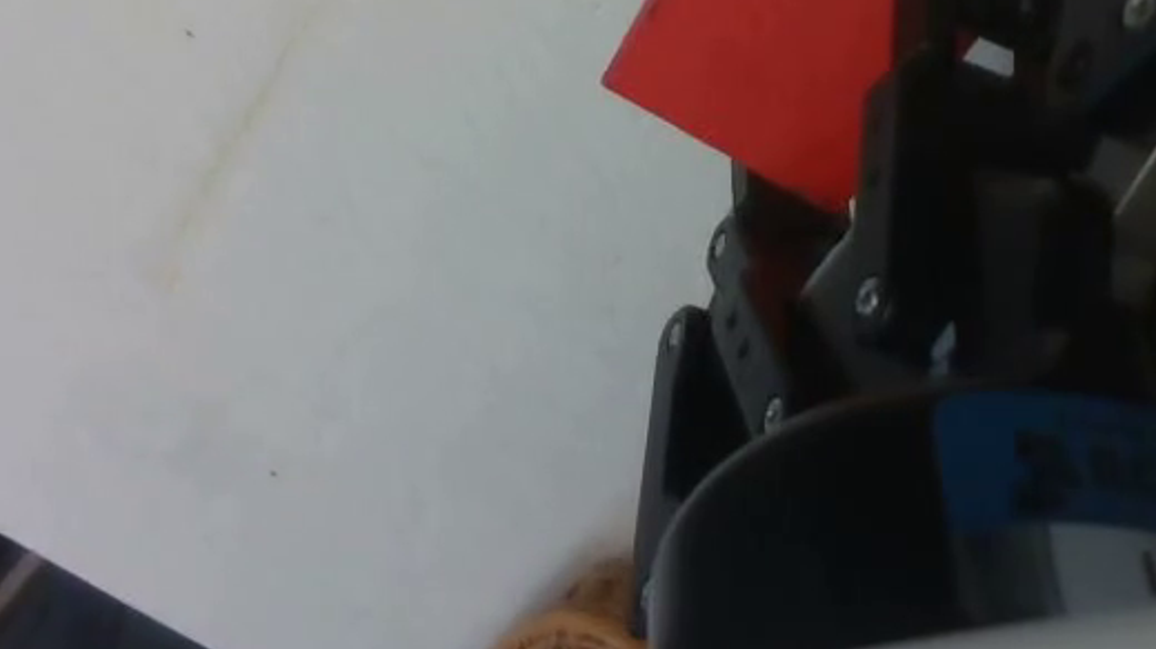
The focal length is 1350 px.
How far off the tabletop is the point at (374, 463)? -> 0.0 cm.
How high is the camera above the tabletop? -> 39.6 cm.
